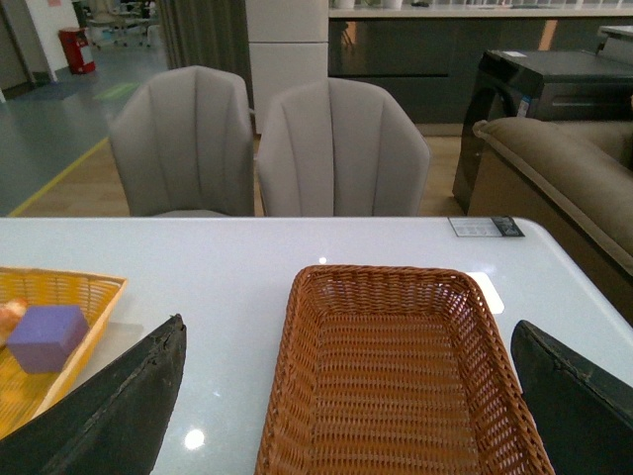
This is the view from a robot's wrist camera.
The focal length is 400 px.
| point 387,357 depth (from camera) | 508 mm |
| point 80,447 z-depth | 61 mm |
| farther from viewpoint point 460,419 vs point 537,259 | Point 537,259 |
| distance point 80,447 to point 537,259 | 810 mm |
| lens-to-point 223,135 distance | 1155 mm |
